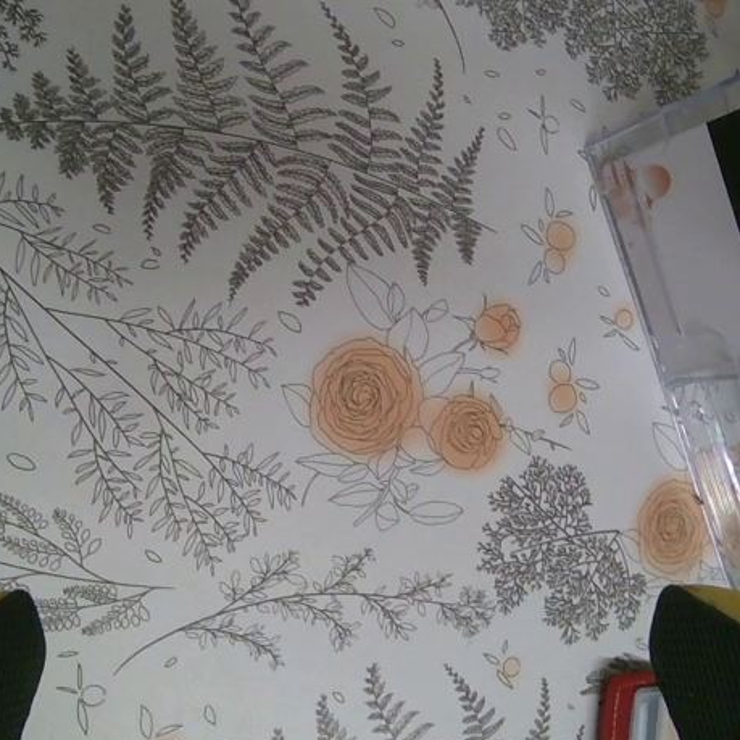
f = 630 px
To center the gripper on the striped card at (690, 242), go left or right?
Right, no doubt.
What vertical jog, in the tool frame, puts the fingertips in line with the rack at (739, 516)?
Go 3.7 inches down.
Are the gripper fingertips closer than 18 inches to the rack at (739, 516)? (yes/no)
yes
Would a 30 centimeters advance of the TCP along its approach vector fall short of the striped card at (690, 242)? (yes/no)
no
